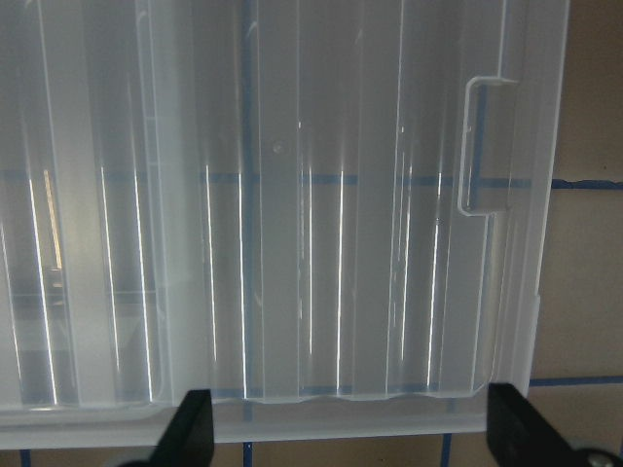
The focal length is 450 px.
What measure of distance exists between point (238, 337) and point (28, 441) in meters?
0.210

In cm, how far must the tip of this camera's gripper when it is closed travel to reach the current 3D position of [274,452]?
41.6

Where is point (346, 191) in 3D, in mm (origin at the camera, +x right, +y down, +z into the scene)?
(34, -44, 470)

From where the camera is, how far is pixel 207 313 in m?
0.480

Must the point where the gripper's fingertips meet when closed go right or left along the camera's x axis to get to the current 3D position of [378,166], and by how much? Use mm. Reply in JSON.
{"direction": "right", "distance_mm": 55}

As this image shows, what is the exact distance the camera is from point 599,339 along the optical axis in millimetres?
537

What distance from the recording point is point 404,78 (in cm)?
45.3

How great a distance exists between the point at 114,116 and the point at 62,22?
87 millimetres

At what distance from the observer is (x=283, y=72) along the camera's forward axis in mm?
439

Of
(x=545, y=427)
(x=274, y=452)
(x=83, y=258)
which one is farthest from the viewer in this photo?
(x=274, y=452)

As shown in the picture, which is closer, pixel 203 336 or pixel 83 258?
pixel 83 258

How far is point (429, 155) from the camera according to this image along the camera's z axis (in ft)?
1.548

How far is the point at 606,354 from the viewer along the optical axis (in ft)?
1.778

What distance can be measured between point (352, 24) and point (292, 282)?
0.265m

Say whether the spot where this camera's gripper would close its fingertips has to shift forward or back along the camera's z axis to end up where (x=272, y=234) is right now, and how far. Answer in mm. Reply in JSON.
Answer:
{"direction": "forward", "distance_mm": 311}

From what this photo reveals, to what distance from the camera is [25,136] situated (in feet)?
1.341

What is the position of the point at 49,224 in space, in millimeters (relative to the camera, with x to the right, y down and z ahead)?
(-250, -9, 427)

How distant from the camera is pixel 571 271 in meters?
0.515

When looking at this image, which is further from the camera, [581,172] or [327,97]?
[581,172]

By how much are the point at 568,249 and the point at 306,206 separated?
30.2 centimetres

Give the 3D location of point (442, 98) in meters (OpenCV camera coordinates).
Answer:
(0.131, -0.137, 0.461)

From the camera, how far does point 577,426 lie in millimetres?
559

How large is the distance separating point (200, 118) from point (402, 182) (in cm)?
21.4

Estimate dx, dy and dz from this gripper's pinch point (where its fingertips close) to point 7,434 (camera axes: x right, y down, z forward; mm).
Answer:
(-238, 91, 172)

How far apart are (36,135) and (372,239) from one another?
0.337m

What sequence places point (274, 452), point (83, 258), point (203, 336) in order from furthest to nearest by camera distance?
1. point (274, 452)
2. point (203, 336)
3. point (83, 258)

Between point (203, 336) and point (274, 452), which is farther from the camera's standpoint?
point (274, 452)
